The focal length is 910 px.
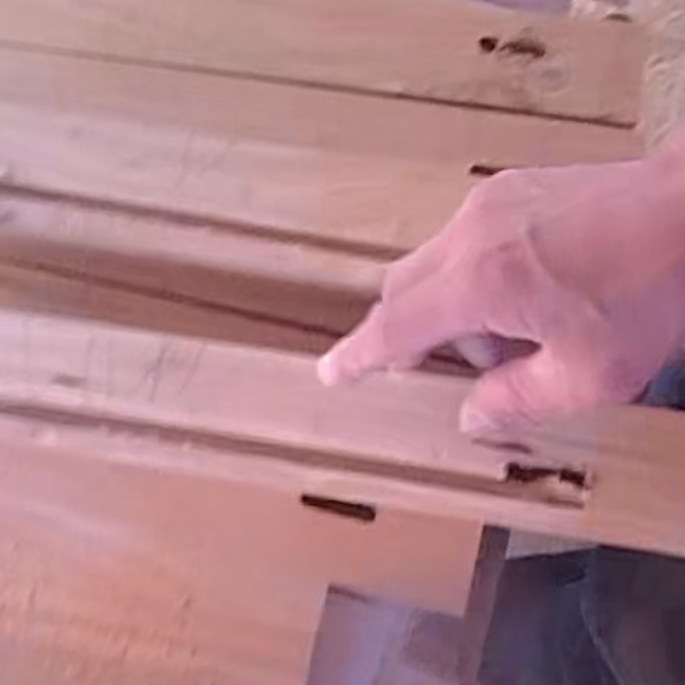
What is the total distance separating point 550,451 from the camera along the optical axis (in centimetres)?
39.3

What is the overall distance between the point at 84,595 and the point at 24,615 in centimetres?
3.4

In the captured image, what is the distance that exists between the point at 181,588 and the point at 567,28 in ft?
1.210

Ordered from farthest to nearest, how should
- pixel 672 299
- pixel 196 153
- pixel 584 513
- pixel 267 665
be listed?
pixel 267 665
pixel 196 153
pixel 584 513
pixel 672 299

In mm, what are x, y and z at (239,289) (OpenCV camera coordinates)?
(-54, -28, 471)

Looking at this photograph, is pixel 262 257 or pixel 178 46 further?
pixel 178 46

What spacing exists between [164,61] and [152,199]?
0.121 m

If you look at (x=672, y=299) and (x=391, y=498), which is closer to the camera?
(x=672, y=299)

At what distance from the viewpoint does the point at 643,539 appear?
1.262 feet

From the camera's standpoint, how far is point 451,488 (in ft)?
1.293

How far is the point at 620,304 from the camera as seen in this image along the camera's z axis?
0.308 metres

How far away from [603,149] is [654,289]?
0.197 m

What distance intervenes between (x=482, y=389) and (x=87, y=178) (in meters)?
0.215

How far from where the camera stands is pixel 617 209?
0.314m

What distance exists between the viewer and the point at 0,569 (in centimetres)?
49.2

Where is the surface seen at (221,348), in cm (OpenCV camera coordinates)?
(-5.5, 0.2, 41.0)

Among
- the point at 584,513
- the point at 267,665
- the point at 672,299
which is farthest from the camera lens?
the point at 267,665

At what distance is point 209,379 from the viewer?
407 mm

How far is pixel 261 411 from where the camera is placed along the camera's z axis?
40.5 centimetres

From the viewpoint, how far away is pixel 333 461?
398mm

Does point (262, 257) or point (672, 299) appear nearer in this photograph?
point (672, 299)

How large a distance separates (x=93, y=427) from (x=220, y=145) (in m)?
0.145

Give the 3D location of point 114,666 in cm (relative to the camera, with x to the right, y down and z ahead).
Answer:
(-12.1, 17.1, 48.5)
